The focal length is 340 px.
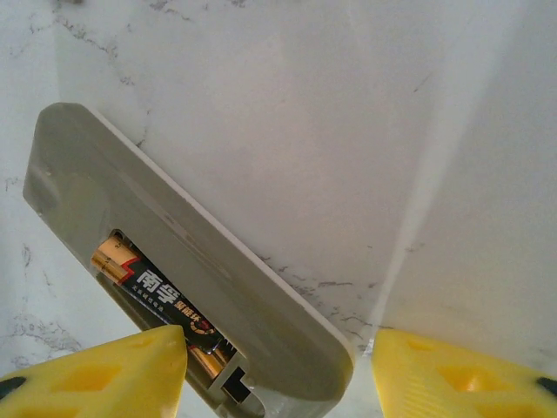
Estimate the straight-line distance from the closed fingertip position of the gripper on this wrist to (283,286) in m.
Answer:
0.01

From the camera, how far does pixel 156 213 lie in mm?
99

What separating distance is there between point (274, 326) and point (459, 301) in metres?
0.04

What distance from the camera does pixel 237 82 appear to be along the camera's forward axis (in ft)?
0.32

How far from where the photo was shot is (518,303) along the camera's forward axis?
0.07 m

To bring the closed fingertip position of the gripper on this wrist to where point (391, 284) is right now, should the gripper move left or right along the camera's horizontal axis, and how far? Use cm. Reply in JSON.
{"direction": "right", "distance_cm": 2.8}

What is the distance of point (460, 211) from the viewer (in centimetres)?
7.7

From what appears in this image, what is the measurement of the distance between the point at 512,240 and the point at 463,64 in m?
0.04

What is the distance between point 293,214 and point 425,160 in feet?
0.12

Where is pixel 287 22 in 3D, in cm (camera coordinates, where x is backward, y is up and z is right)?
(-8.7, 4.8, 0.2)

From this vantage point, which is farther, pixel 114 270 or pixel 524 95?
pixel 114 270

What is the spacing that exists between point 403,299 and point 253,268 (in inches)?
1.57

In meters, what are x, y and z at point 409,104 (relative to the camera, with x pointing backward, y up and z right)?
(-0.077, 0.024, 0.030)

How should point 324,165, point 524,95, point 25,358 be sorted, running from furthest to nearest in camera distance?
point 25,358, point 324,165, point 524,95

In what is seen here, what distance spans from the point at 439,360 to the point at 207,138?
8.5 centimetres

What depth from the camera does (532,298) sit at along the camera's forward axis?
0.07 m

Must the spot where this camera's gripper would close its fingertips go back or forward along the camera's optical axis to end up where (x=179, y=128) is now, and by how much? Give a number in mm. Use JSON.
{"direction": "forward", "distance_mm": 18}

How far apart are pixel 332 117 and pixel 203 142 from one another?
43 mm

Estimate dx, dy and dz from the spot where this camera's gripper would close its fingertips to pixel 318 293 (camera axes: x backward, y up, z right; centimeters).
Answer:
(-0.5, 1.2, 1.1)

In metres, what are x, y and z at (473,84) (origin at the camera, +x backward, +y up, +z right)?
(-0.071, 0.026, 0.041)

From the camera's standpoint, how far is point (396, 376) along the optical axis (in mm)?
77

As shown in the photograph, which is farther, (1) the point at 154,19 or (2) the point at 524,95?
(1) the point at 154,19

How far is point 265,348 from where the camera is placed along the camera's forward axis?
0.291ft

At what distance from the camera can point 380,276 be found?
89 mm

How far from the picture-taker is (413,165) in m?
0.08

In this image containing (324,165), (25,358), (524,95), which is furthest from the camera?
(25,358)
